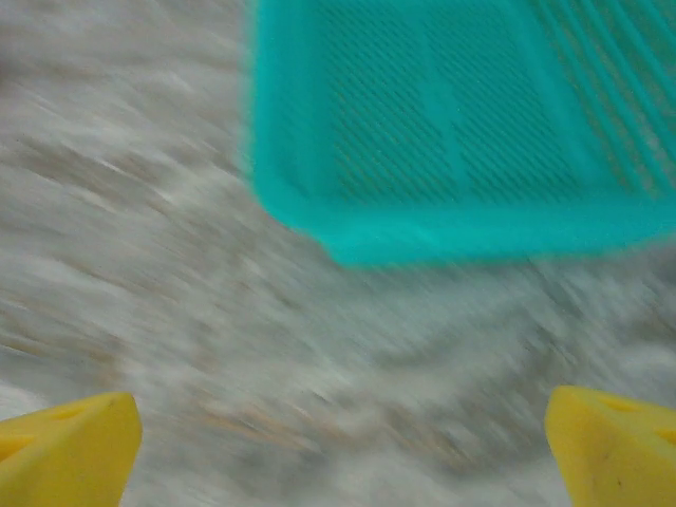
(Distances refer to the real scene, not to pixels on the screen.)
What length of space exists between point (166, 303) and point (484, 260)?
19.3 cm

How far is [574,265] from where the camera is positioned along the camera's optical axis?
0.26m

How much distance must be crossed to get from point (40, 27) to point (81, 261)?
23.4cm

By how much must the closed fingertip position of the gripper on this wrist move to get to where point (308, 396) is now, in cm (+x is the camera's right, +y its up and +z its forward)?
(-1.7, -3.9, 12.2)

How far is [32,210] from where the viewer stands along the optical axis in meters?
0.26

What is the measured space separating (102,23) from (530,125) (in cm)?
36.3

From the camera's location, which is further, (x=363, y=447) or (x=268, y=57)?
(x=363, y=447)

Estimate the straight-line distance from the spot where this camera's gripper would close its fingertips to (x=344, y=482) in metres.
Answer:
0.13

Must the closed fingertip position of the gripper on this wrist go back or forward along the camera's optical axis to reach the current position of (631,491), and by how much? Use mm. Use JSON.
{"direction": "back", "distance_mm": 24}

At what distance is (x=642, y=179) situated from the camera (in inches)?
10.66

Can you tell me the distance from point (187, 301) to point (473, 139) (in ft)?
0.75

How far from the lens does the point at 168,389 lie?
213 mm

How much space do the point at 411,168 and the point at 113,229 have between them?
0.650ft

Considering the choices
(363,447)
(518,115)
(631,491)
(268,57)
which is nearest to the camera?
(631,491)

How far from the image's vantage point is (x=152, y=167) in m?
0.28

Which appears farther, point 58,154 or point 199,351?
point 58,154

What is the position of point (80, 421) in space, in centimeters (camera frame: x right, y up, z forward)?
(-4.8, -3.1, 7.6)

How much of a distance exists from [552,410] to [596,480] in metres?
0.02

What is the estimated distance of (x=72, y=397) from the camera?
0.681 ft

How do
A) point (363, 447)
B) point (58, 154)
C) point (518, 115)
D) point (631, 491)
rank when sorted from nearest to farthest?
point (631, 491) → point (363, 447) → point (58, 154) → point (518, 115)

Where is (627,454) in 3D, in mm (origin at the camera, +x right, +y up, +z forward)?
(49, -34, 70)

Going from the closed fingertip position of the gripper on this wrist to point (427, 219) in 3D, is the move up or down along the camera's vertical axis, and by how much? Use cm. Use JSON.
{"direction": "up", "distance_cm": 4.8}

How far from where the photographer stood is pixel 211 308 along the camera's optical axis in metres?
0.23

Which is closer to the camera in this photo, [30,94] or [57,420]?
[57,420]

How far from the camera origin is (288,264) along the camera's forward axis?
25.0 centimetres

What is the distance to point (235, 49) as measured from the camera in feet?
1.12

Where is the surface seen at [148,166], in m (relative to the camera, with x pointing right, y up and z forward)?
(-0.130, 0.060, 0.279)
